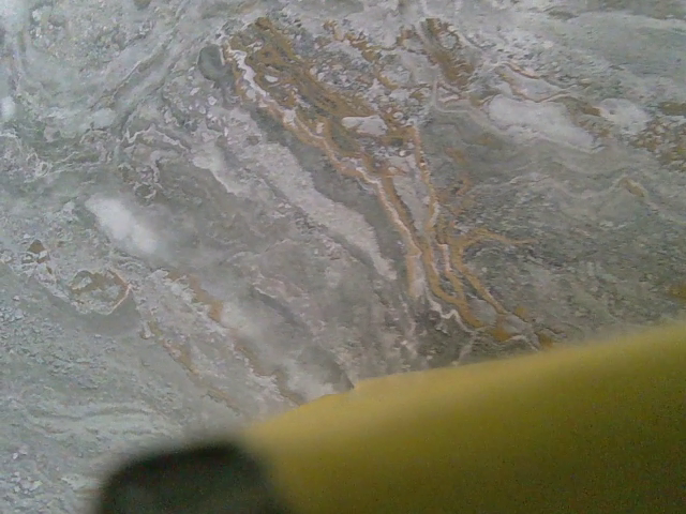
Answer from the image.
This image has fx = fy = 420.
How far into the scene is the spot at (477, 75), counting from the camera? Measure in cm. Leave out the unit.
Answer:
15.7
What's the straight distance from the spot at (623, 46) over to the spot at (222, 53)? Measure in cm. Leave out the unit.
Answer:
15.3
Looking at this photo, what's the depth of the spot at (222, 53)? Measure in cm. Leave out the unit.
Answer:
16.5
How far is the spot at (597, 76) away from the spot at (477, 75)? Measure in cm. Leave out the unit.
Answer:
4.4
